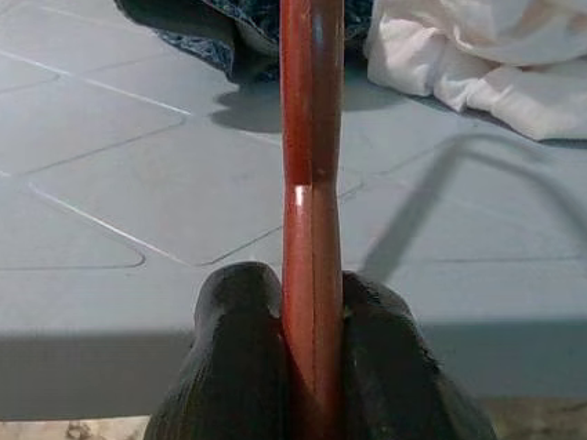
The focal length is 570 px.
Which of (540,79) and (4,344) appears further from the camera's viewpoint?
(540,79)

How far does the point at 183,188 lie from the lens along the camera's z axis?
27.2cm

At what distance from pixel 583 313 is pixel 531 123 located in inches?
6.42

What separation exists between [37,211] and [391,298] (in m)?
0.212

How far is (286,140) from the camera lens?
85mm

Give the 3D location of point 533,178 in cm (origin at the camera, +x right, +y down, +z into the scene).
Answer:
(12.7, -2.1, 30.6)

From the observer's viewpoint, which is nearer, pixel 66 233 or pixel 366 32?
pixel 66 233

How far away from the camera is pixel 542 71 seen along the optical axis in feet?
1.115

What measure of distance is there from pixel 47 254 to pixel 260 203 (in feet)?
0.317

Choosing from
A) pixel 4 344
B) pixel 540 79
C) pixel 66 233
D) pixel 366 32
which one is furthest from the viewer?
pixel 366 32

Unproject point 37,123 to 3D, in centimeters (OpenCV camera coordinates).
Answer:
(-15.0, -5.7, 32.5)

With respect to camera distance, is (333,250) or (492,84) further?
(492,84)

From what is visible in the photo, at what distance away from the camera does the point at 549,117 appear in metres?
0.345

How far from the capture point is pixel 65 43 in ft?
1.500

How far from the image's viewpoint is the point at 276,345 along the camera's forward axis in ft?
0.226

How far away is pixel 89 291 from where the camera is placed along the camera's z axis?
0.206 metres

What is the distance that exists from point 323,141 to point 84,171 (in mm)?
226

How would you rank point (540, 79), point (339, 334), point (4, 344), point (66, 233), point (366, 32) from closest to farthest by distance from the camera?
point (339, 334) → point (4, 344) → point (66, 233) → point (540, 79) → point (366, 32)

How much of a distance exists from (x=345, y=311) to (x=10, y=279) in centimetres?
17.7

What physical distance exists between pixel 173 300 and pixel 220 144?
132 mm

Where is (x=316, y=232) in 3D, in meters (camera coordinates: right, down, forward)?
(0.003, 0.002, 0.077)

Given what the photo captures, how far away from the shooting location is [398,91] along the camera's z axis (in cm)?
40.4

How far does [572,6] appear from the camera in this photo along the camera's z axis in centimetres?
31.1
